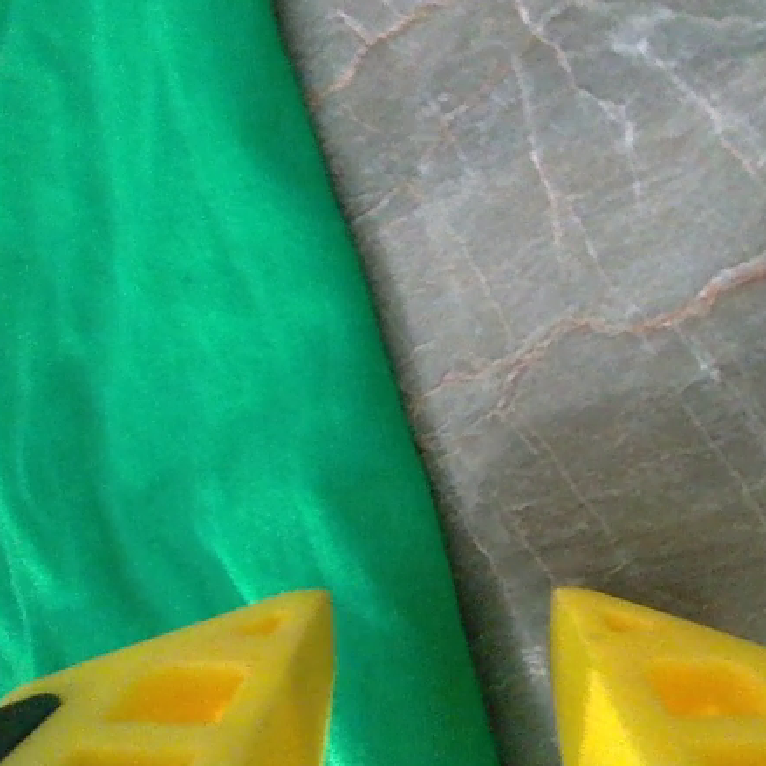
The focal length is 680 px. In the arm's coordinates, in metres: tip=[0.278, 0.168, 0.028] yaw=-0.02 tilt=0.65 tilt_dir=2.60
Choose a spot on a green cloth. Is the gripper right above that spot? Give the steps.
Green cloth: pixel (138, 417)
Where the gripper would land: (489, 582)
Error right in the image ≈ -0.080 m
Error up in the image ≈ 0.017 m
Image right, in the arm's axes = (cos(yaw), sin(yaw)) = (cos(-0.02), sin(-0.02)) = (1.000, -0.020)
Image up, in the arm's axes = (-sin(yaw), cos(yaw)) = (0.020, 1.000)
Move = error right · image right + error up · image up = -0.080 · (1.000, -0.020) + 0.017 · (0.020, 1.000) = (-0.080, 0.019) m
Goal = tip + move = (0.278, 0.168) + (-0.080, 0.019) = (0.198, 0.187) m
Distance to move = √((-0.080)² + 0.019²) = 0.082 m
Lined up (within 0.02 m)? 0.082 ≥ 0.02, so no
